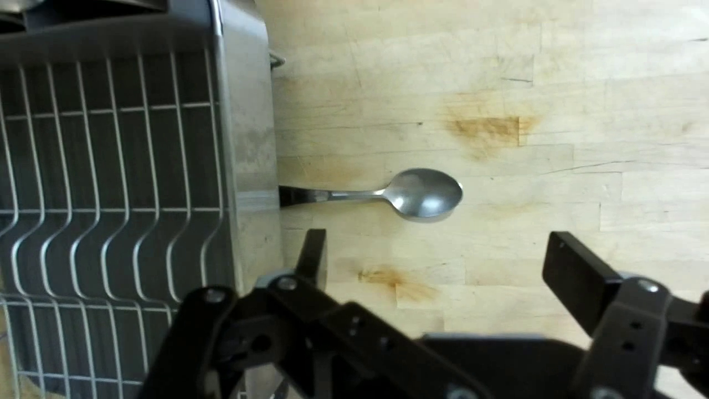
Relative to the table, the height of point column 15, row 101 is 4.9 centimetres.
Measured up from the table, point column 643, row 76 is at 0.0 centimetres.
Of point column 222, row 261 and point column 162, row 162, point column 162, row 162 is lower.
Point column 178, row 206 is 5.0 centimetres above the table.
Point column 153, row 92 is 5.0 centimetres above the table.
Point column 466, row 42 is 0.0 centimetres above the table.
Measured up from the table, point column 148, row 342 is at 5.5 centimetres.
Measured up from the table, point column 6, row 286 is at 6.3 centimetres.
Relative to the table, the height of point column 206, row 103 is 4.9 centimetres.
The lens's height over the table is 35.0 centimetres.
